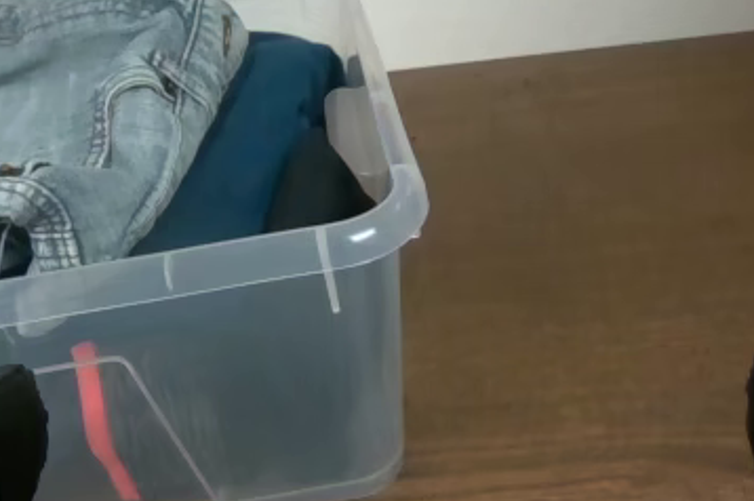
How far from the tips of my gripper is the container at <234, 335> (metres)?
The fingertips are 0.12 metres from the container at <234, 335>.
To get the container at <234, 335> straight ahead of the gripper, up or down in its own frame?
To aim directly at the container at <234, 335>, the end effector must shift, in its own frame, down.
